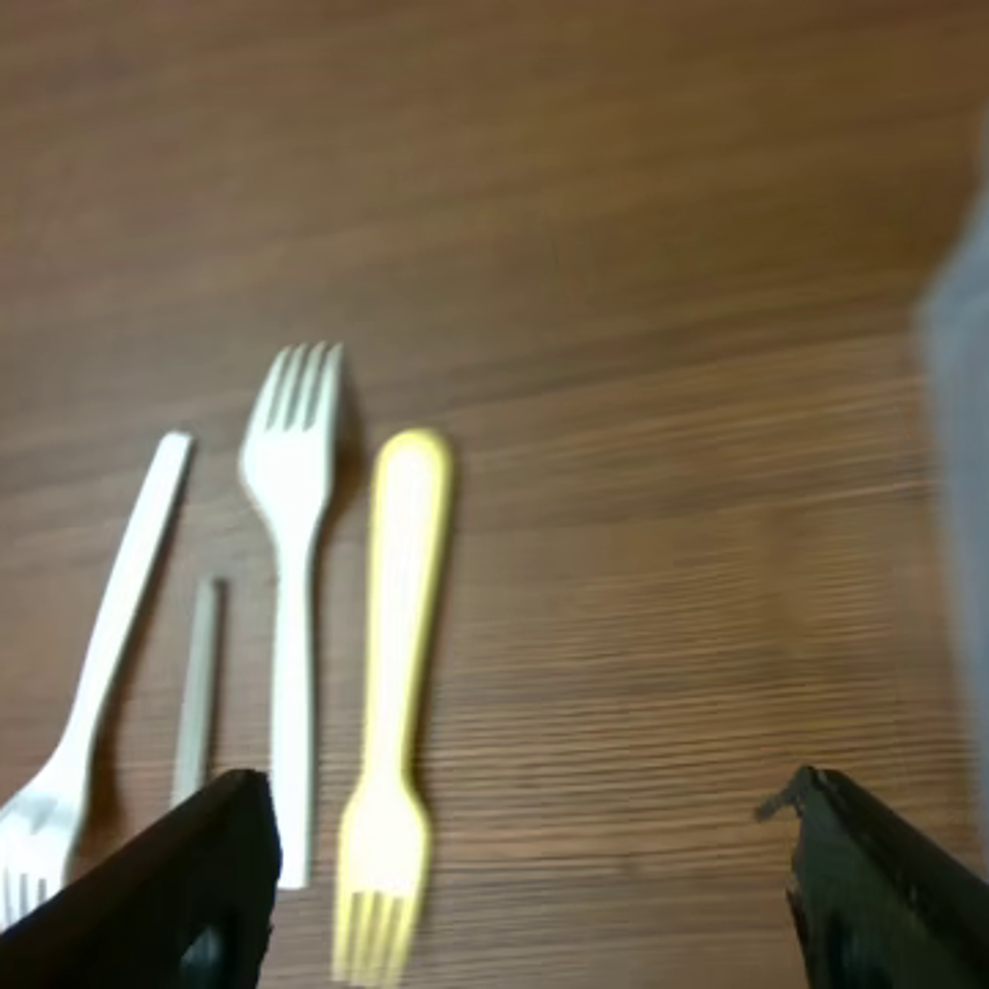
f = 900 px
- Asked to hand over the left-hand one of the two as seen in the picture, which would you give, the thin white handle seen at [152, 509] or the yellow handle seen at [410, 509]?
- The thin white handle
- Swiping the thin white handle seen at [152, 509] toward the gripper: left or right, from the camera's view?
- Right
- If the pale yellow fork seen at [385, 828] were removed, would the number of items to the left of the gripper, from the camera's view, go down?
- Yes
